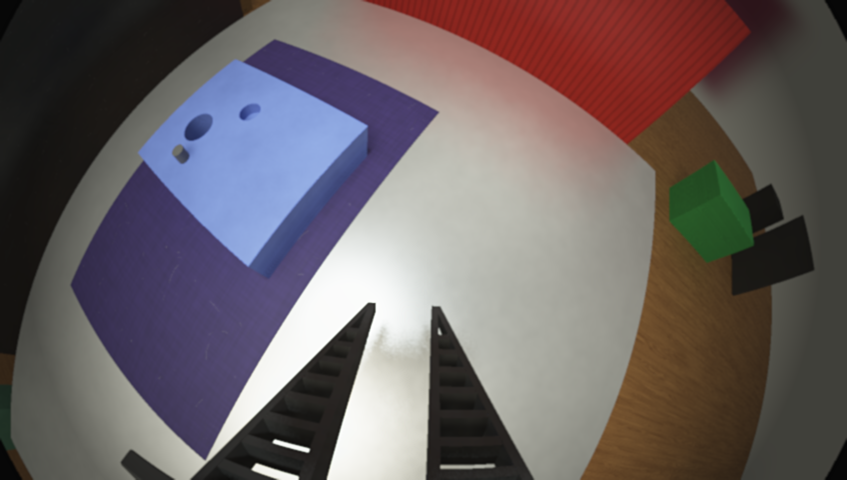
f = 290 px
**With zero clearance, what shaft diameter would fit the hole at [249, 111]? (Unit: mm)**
22

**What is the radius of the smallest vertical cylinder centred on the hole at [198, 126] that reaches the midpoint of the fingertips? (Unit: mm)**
244

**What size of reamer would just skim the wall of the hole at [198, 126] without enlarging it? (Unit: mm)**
33

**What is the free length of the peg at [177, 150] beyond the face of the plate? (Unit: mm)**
13

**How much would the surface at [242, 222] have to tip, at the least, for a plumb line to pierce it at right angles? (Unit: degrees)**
0

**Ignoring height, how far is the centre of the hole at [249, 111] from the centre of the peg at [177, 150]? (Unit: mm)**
73

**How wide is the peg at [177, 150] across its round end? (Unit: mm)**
12

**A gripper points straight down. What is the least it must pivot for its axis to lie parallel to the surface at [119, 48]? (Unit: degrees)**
0

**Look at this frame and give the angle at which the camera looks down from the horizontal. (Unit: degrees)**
69

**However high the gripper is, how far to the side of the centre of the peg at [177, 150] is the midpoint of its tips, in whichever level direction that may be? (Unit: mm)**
225

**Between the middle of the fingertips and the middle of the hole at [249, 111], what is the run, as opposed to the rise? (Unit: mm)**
215

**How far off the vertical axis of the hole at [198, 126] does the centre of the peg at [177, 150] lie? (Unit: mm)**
35

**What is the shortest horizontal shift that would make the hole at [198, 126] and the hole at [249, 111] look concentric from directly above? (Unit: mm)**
55

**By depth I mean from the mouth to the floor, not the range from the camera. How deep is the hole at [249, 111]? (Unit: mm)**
13

